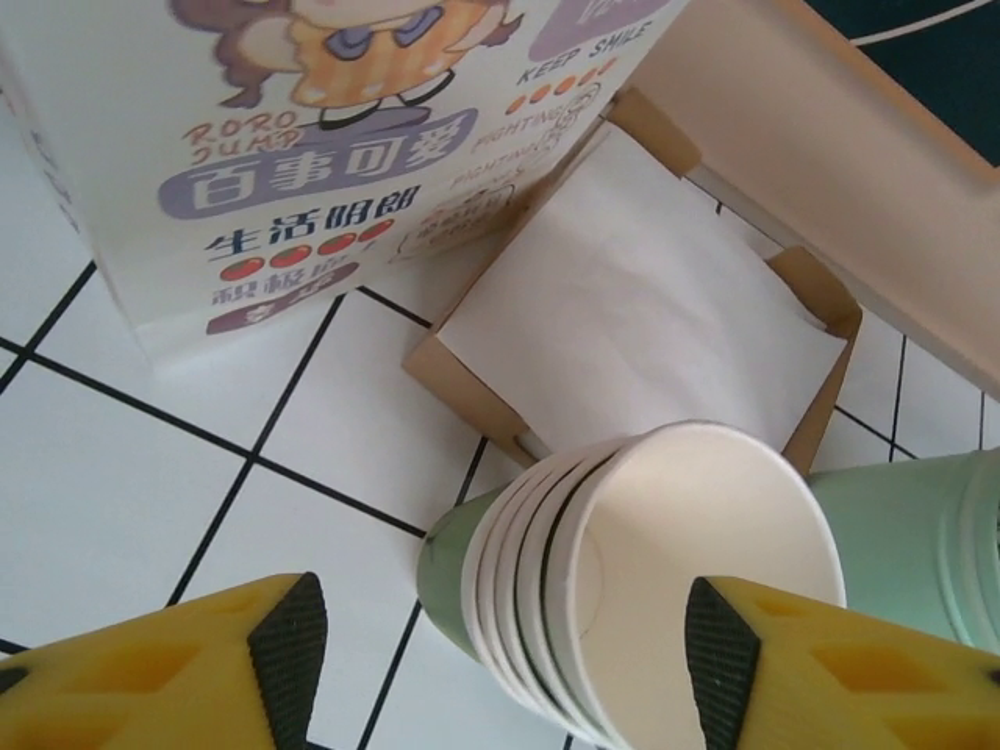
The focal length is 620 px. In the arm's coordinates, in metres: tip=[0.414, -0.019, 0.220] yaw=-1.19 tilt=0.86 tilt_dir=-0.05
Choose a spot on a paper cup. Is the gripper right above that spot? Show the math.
Paper cup: at (699, 500)
Going straight down, the gripper lands at: (298, 578)
Gap right in the picture: about 0.097 m
Gap up in the picture: about 0.025 m
Picture right, in the arm's axes = (cos(yaw), sin(yaw)) = (cos(-1.19), sin(-1.19)) = (0.372, -0.928)
Picture up, in the arm's axes = (-sin(yaw), cos(yaw)) = (0.928, 0.372)
Move = gap right * picture right + gap up * picture up = 0.097 * (0.372, -0.928) + 0.025 * (0.928, 0.372) = (0.059, -0.081) m
Target = tip + move = (0.414, -0.019) + (0.059, -0.081) = (0.473, -0.100) m
Distance to move = sqrt(0.059^2 + (-0.081)^2) = 0.100 m
Lined up (within 0.02 m)? 0.100 >= 0.02, so no
